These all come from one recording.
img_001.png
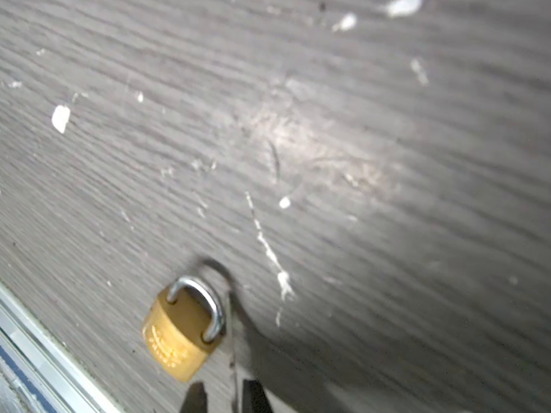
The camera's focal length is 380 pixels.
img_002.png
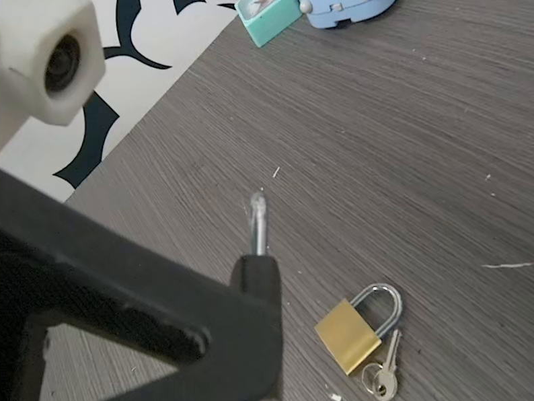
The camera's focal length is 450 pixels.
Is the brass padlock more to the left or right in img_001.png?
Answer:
left
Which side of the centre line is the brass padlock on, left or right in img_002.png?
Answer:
right
